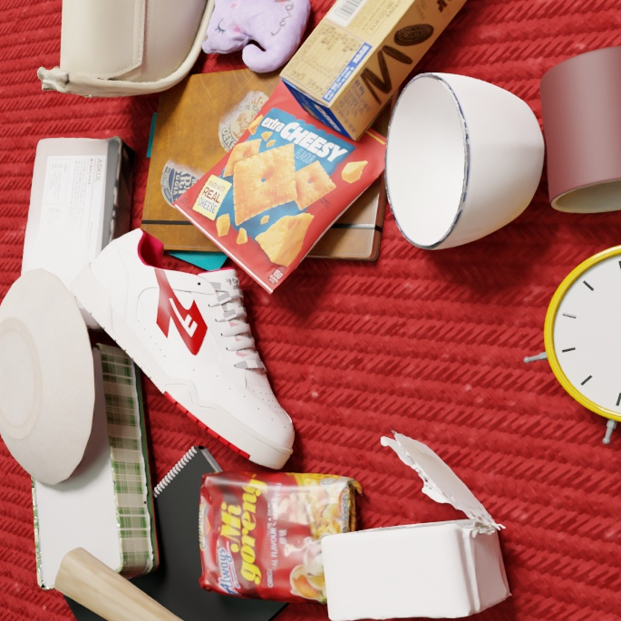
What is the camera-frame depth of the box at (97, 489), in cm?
74.6
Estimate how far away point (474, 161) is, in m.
0.53
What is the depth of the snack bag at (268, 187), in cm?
65.7
